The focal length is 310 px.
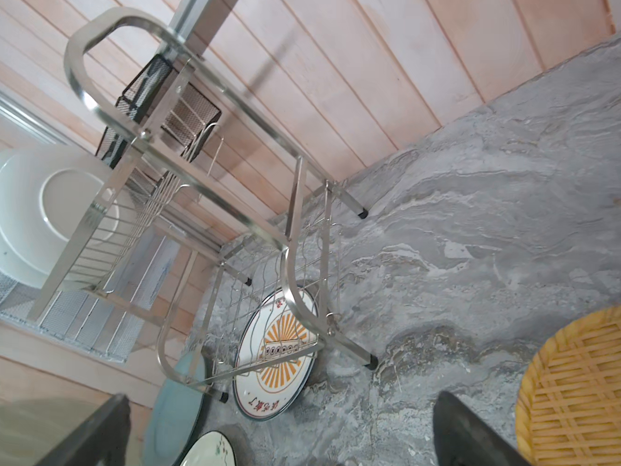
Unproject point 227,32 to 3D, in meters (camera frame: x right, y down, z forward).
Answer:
(-0.137, -0.306, 0.500)

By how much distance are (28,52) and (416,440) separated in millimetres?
945

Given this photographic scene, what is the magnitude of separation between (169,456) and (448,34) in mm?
803

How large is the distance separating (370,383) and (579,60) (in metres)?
0.43

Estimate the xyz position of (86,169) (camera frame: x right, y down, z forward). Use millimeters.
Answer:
(-331, -87, 431)

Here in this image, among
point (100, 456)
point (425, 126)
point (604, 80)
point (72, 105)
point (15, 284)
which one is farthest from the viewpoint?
point (72, 105)

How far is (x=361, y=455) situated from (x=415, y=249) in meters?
0.24

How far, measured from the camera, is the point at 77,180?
41.3cm

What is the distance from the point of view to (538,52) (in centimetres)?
43.1

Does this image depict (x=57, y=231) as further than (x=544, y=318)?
Yes

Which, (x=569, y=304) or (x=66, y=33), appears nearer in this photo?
(x=569, y=304)

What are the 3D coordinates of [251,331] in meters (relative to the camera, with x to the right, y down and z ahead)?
(-0.122, 0.183, 0.611)

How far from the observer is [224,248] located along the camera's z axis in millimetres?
957

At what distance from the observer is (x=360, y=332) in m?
0.42

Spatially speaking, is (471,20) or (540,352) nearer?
(540,352)

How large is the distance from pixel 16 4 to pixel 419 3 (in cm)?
71.4

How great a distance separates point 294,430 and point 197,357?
316 millimetres

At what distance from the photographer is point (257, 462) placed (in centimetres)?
43.2

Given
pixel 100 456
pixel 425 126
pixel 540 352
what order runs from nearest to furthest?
1. pixel 100 456
2. pixel 540 352
3. pixel 425 126

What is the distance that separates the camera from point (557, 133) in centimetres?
37.2

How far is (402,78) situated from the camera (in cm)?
49.4

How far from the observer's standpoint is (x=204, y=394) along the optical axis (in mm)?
594

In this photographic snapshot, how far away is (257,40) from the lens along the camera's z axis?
0.50m
